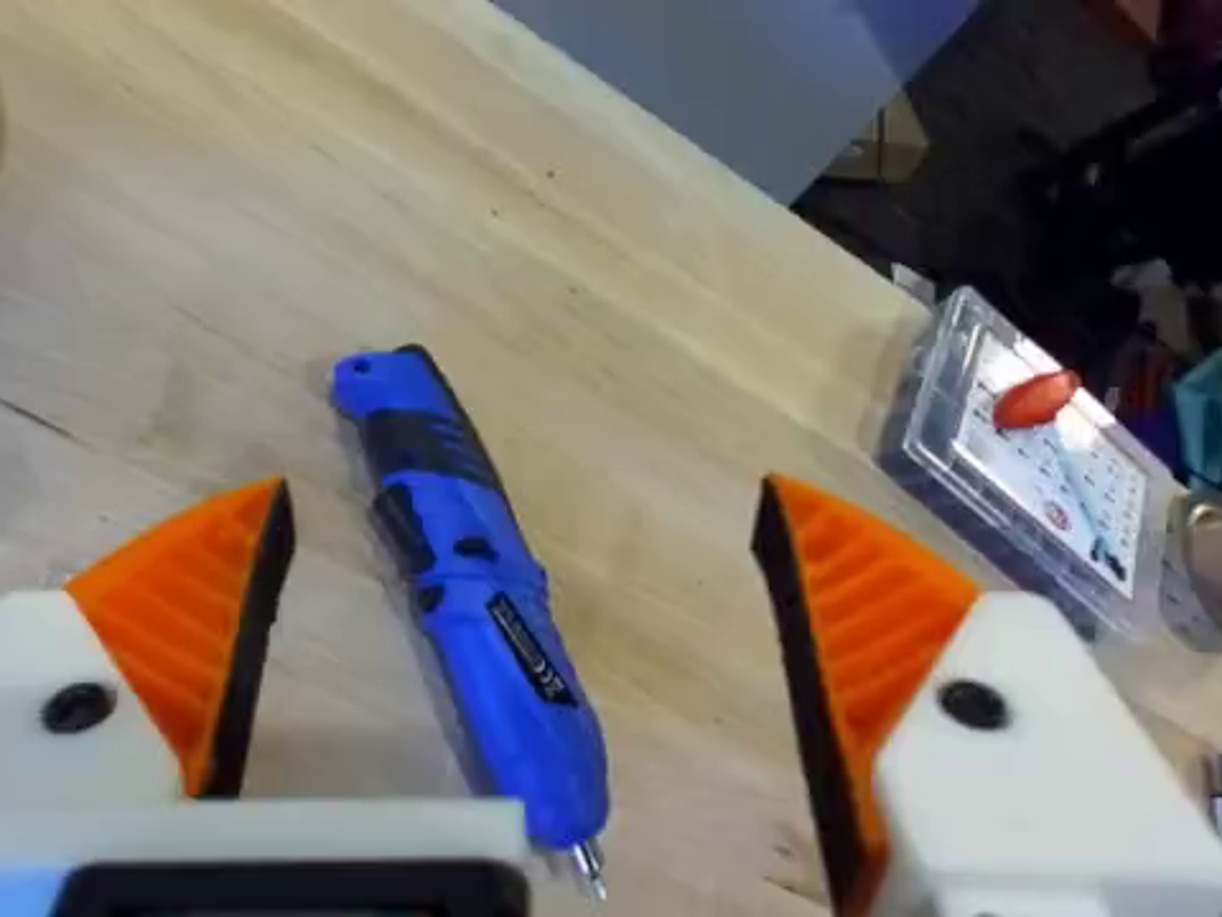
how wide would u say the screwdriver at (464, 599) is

~0.053 metres

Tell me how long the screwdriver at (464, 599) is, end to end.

~0.204 metres

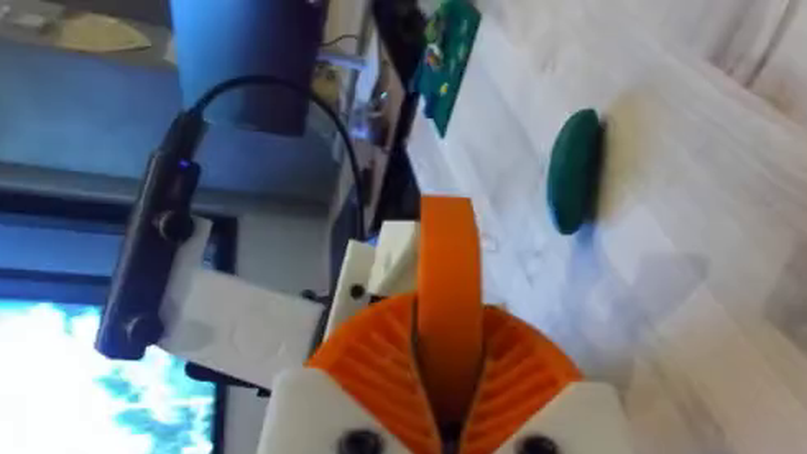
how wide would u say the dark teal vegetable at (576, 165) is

~0.040 metres

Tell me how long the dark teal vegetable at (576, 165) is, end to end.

~0.093 metres

